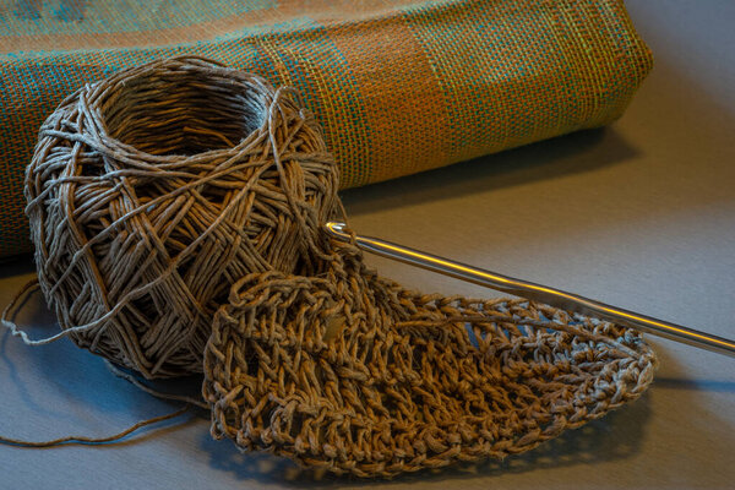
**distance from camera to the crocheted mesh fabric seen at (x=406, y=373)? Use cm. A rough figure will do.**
32 centimetres

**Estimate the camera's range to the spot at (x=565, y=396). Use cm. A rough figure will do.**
32 centimetres

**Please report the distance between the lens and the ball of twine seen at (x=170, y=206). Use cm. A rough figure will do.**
29 centimetres

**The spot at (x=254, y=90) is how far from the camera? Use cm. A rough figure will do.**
32 centimetres

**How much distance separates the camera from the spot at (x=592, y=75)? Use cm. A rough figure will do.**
39 centimetres

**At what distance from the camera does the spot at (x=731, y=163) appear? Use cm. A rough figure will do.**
42 centimetres

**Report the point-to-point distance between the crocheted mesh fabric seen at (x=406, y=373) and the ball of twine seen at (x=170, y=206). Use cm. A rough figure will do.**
8 centimetres

